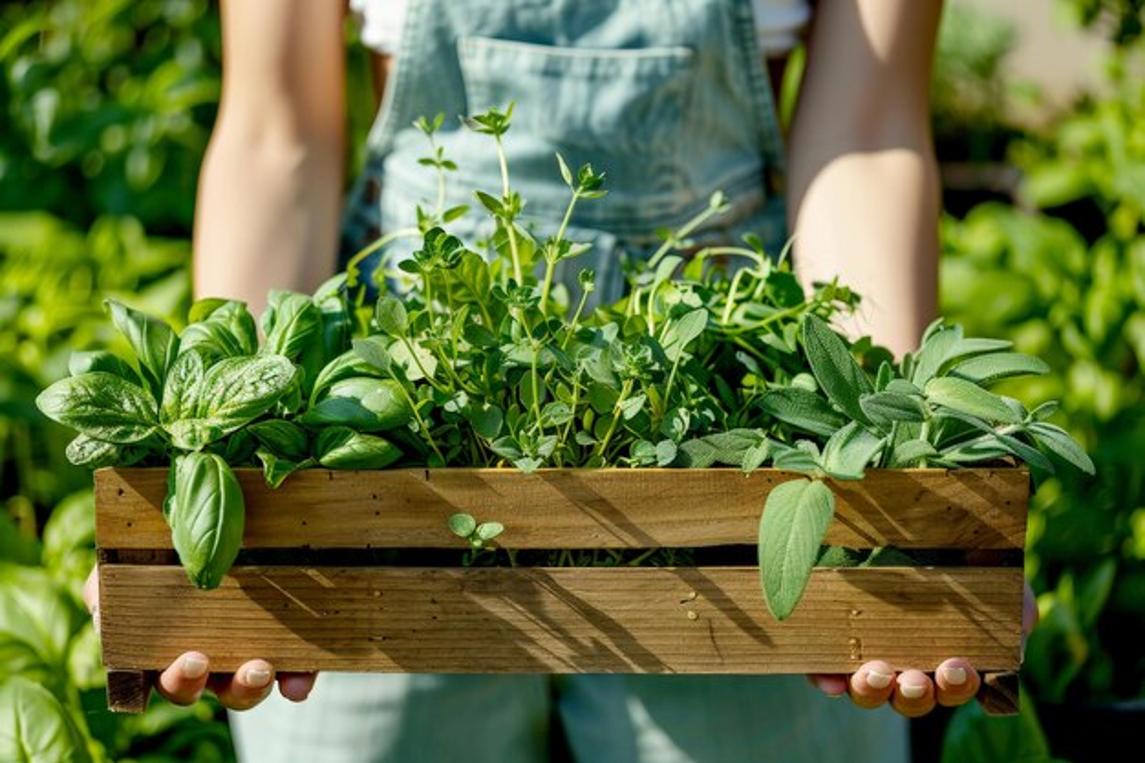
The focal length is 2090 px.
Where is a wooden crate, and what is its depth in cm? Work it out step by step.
Location: (564, 608)
Edges: (103, 579), (1017, 571)
Size in pixels = √((1017 − 103)² + (579 − 571)²) = 914 px
True size ≈ 39.7 cm
Distance = focal length × true size ÷ size in pixels = 2090 × 39.7 ÷ 914 = 90.8 cm
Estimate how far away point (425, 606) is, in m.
0.911
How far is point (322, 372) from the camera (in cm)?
91.7
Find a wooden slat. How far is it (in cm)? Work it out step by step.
Location: (578, 505)
Edges: (96, 498), (1025, 505)
Size in pixels = √((1025 − 96)² + (505 − 498)²) = 929 px
True size ≈ 39.8 cm
Distance = focal length × true size ÷ size in pixels = 2090 × 39.8 ÷ 929 = 89.5 cm
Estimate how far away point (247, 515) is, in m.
0.896
